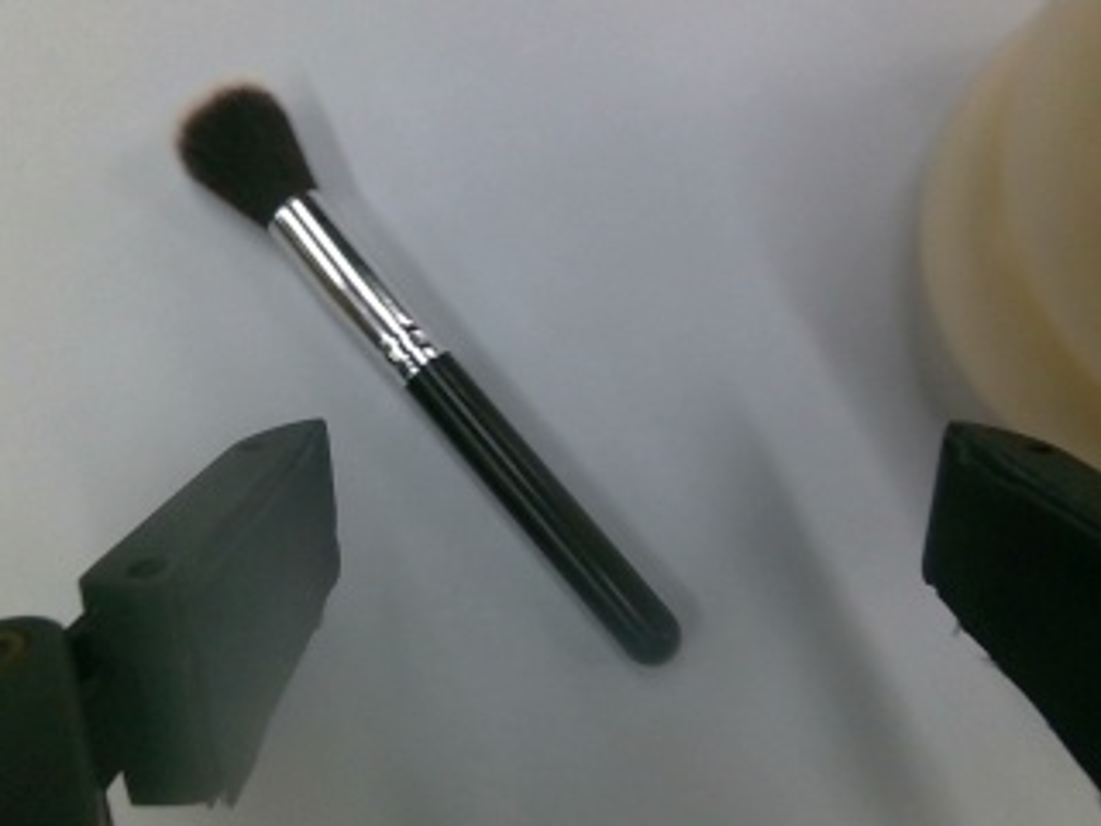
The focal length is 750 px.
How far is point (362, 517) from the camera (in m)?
0.160
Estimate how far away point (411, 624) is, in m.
0.157
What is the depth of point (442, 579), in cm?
15.7
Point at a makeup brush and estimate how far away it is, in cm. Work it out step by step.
Pixel: (242, 156)
Endpoints: (202, 104), (677, 625)
Size in the image = sqrt((677 - 202)^2 + (625 - 104)^2) = 705 px
Physical size ≈ 15.3 cm
Depth = focal length * physical size / size in the image = 750 * 15.3 / 705 = 16.3 cm
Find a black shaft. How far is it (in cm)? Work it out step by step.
Pixel: (555, 524)
Endpoints: (425, 370), (669, 656)
Size in the image = sqrt((669 - 425)^2 + (656 - 370)^2) = 376 px
Physical size ≈ 7.4 cm
Depth = focal length * physical size / size in the image = 750 * 7.4 / 376 = 14.8 cm
